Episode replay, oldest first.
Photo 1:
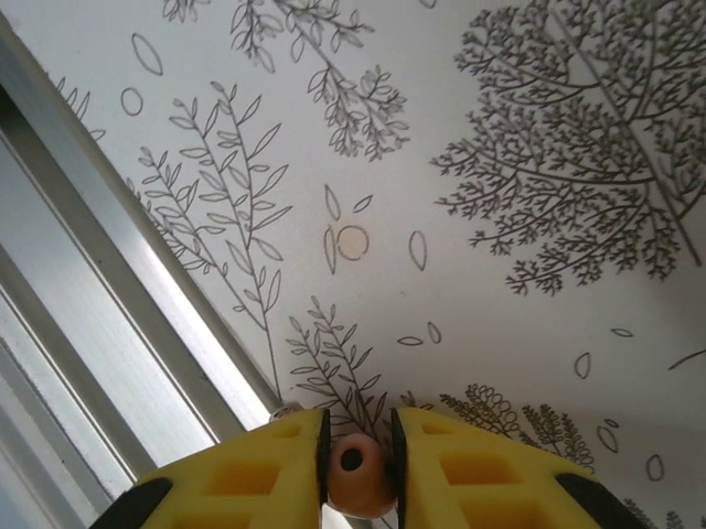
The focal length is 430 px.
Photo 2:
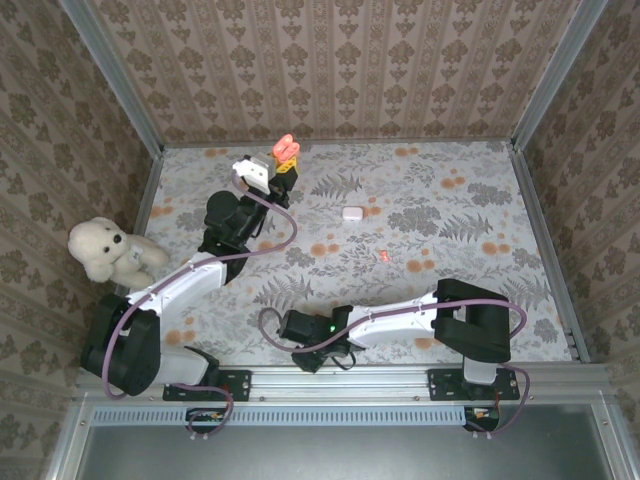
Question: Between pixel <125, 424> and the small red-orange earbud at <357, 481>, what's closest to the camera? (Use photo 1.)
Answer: The small red-orange earbud at <357, 481>

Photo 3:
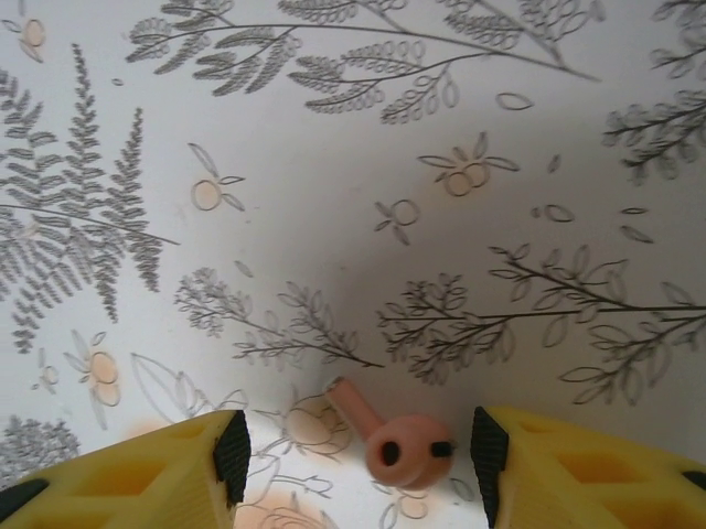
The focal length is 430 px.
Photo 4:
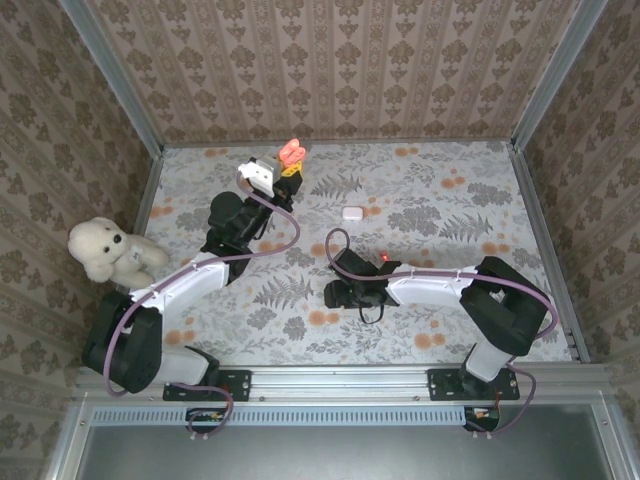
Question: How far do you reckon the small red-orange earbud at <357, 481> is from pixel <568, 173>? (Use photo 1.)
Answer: Around 2.8 inches

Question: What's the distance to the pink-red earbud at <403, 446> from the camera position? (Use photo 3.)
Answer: Around 3.6 inches

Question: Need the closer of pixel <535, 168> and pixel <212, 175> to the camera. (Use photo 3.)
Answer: Pixel <535, 168>

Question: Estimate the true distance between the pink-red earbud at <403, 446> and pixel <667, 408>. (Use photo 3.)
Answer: Around 2.1 inches

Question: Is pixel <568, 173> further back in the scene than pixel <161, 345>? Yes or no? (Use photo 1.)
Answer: No

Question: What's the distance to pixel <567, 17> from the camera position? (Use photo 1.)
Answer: Around 3.1 inches

